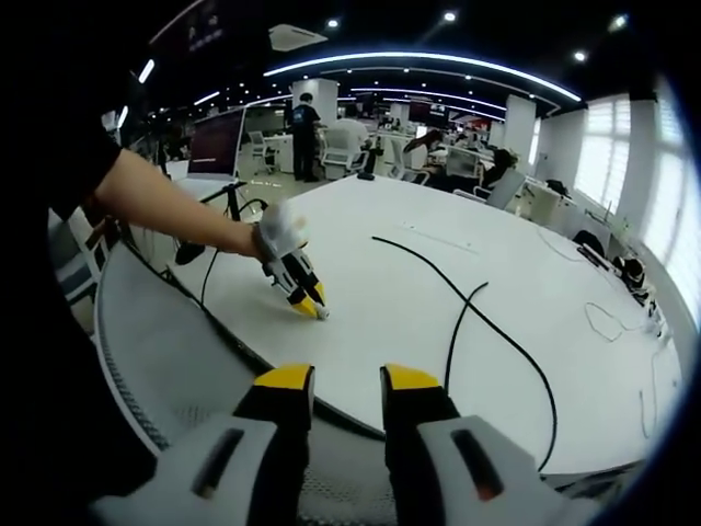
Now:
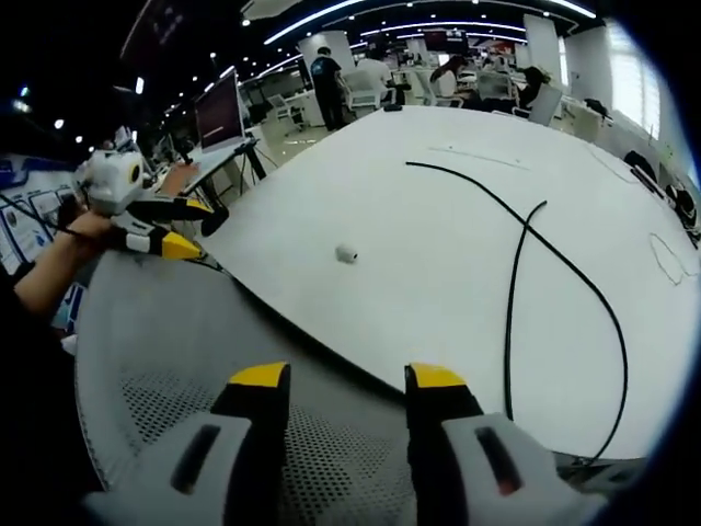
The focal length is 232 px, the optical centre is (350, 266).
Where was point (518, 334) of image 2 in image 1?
[454, 384]
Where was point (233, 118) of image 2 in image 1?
[229, 155]
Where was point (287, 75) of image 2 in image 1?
[272, 111]
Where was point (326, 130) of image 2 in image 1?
[294, 179]
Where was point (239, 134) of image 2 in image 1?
[230, 172]
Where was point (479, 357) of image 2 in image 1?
hidden
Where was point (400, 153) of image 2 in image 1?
[367, 226]
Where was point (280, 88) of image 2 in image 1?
[262, 124]
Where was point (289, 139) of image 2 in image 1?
[257, 179]
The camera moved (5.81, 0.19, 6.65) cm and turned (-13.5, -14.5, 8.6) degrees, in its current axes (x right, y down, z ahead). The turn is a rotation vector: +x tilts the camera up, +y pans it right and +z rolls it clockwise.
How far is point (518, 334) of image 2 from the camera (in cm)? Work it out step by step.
Same point in image 1: (454, 384)
Lens distortion: too large to triangulate
Estimated depth ~ 20.8 cm
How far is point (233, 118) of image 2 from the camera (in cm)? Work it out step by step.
Same point in image 1: (229, 155)
Lens distortion: too large to triangulate
Estimated depth ~ 52.3 cm
